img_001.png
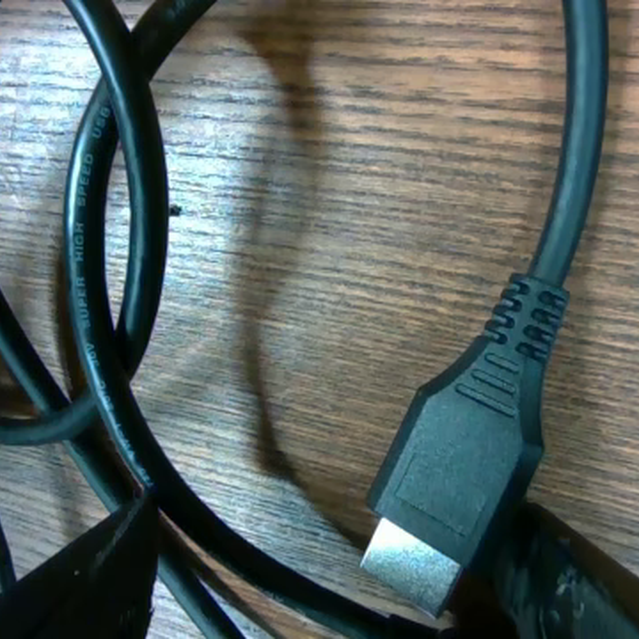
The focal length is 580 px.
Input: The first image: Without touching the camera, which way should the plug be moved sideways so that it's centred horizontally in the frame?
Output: Left.
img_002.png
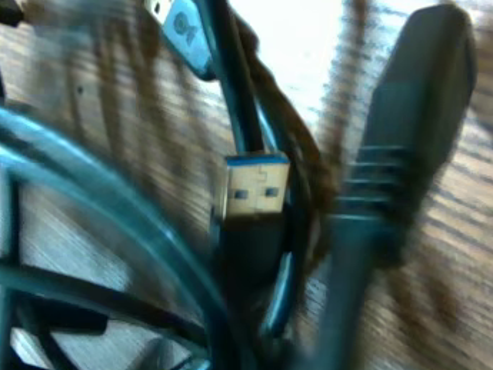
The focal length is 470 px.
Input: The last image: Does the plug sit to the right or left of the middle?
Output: Left.
